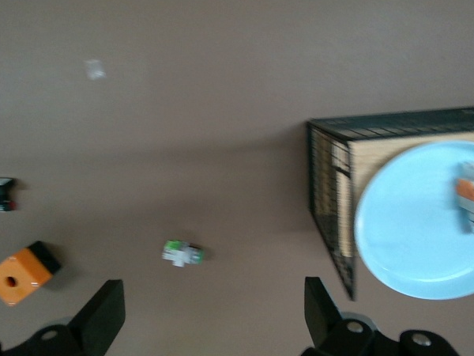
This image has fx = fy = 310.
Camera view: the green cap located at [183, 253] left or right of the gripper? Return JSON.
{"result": "left"}
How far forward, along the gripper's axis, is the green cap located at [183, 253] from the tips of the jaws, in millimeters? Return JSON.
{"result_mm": 355}
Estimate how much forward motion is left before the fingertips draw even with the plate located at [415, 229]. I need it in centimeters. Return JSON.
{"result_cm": 17.7}
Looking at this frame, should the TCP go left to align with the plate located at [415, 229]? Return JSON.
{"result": false}
